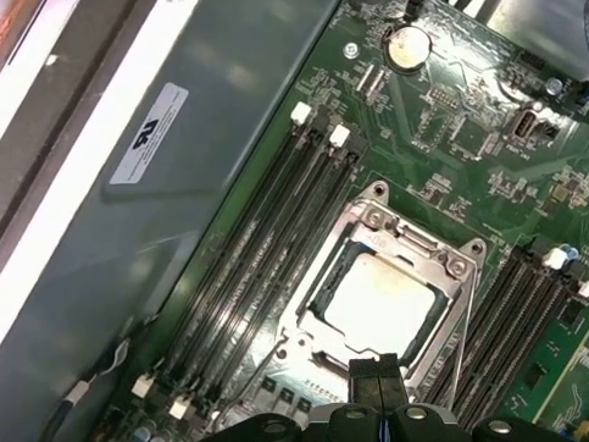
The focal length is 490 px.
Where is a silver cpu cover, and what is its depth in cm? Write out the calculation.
Position in the image: (387, 287)
Endpoints: (339, 371), (422, 228)
Size in the image = sqrt((422 - 339)^2 + (371 - 228)^2) = 165 px
Actual size: about 8.0 cm
Distance = focal length * actual size / size in the image = 490 * 8.0 / 165 = 23.8 cm
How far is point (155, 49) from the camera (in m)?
0.088
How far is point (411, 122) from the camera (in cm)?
23.7
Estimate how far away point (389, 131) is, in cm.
23.7
